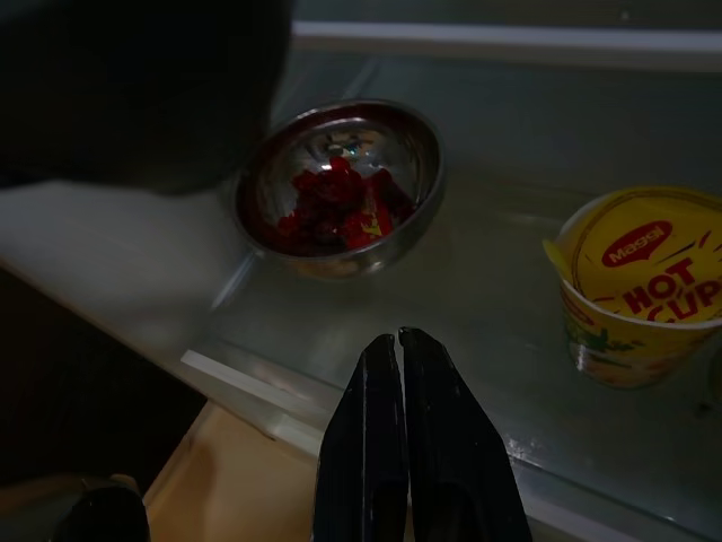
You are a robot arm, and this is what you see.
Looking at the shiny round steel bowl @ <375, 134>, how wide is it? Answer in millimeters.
The shiny round steel bowl @ <375, 134>: about 169 millimeters.
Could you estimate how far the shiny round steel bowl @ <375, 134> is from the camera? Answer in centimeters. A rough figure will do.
Close to 39 centimeters.
